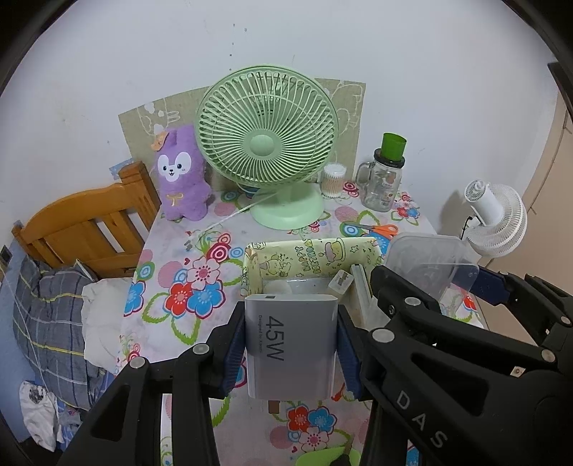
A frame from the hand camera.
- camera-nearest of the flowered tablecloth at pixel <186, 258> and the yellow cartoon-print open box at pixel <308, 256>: The yellow cartoon-print open box
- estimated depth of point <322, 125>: 268 mm
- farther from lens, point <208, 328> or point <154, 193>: Point <154, 193>
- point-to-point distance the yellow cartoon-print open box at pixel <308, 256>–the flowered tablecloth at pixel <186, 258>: 256 mm
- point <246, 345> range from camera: 97 mm
